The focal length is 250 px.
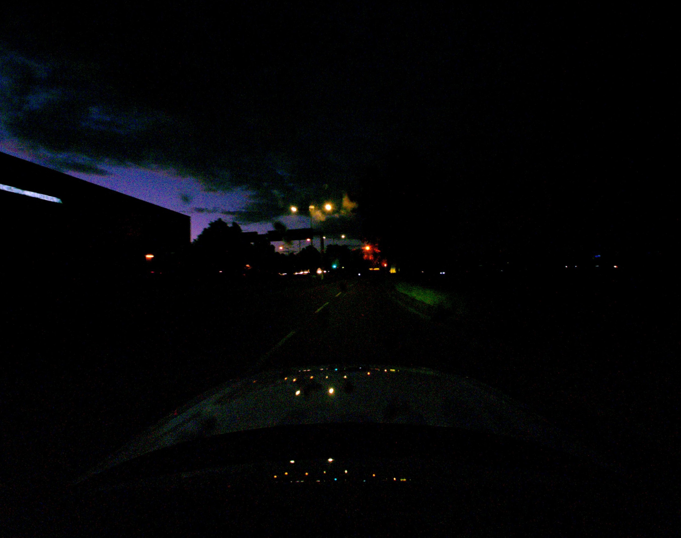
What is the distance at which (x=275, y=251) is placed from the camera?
239 ft

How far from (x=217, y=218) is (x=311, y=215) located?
130ft

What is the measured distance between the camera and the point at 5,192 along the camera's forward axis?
29.1 meters

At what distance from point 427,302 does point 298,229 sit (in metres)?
31.2

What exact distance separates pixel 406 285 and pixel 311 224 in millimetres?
16969

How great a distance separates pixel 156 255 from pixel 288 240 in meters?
33.2

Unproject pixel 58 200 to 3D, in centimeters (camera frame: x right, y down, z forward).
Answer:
(-3860, -892, 3433)

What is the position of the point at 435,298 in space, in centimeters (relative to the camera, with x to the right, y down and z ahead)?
(305, 102, 864)

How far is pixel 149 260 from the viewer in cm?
4281

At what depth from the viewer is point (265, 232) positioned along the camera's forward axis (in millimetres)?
37542

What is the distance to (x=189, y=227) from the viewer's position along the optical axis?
61673mm

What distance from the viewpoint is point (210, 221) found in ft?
186

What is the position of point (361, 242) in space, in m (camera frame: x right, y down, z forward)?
(2.14, -3.36, 34.19)

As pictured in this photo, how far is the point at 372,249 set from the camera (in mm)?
33241

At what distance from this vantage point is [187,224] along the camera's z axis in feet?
200

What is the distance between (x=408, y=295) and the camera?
12.1 metres
